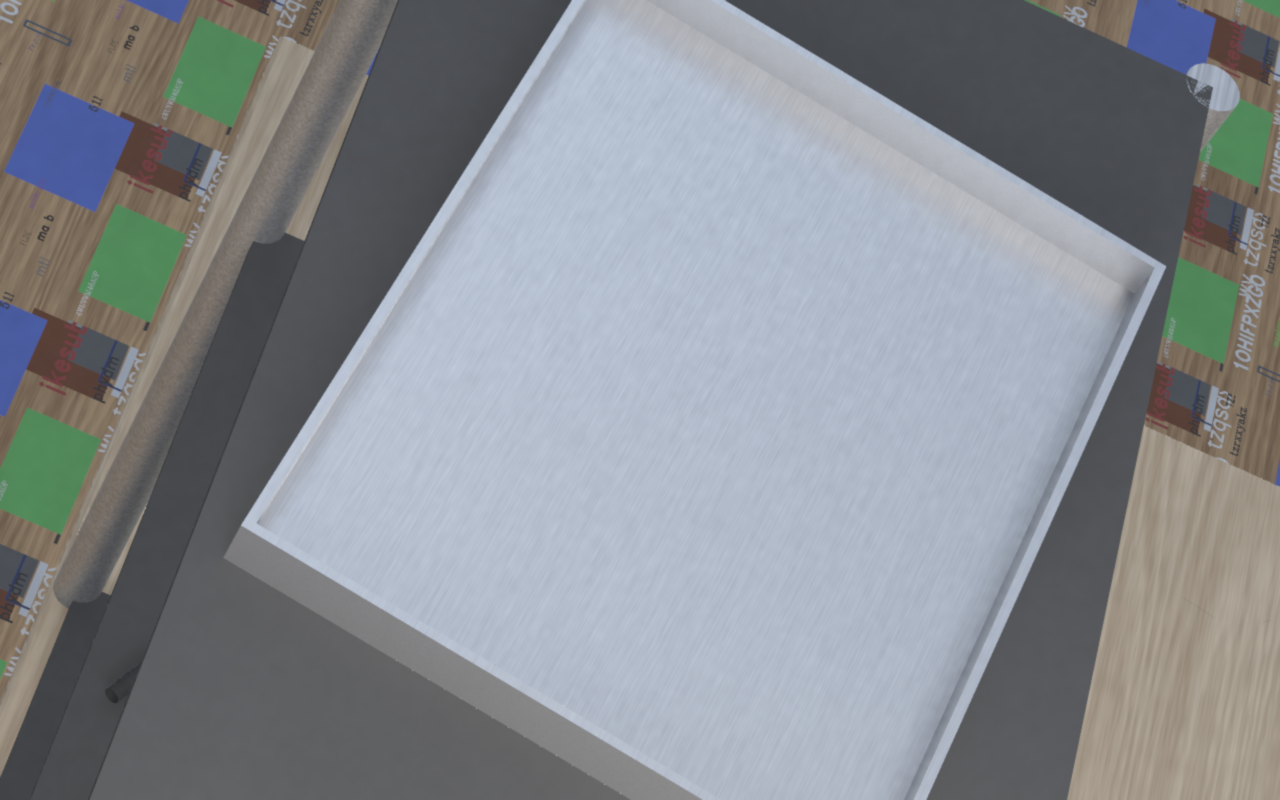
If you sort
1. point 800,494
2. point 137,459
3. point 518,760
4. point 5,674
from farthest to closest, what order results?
point 5,674 → point 137,459 → point 800,494 → point 518,760

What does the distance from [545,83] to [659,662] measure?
0.737ft

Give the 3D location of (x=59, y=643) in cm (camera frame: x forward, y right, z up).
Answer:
(193.2, -26.5, -11.1)

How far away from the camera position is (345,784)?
1.25 m

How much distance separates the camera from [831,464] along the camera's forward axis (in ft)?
4.54

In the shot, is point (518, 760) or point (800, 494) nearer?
point (518, 760)

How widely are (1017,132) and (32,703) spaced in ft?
2.03

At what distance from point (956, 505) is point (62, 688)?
0.65 meters

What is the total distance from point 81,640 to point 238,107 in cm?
131.1

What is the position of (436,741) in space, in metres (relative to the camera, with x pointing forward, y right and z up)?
(1.273, -0.061, -0.103)

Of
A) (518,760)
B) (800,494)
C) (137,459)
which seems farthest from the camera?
(137,459)

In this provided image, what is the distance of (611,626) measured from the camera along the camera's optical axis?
1.32 metres

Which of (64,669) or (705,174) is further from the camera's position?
(64,669)

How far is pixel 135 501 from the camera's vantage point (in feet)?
6.17

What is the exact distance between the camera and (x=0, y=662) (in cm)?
286.2

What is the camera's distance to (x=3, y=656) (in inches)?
112.80

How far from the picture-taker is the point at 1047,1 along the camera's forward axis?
3.59 m

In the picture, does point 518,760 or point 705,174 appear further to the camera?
point 705,174

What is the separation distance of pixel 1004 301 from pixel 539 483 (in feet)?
0.67

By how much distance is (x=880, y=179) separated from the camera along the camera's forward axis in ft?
4.80

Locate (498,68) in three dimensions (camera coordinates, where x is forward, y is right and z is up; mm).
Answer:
(1432, -48, 112)

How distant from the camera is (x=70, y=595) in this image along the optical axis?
1945mm

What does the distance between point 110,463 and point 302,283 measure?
675 millimetres
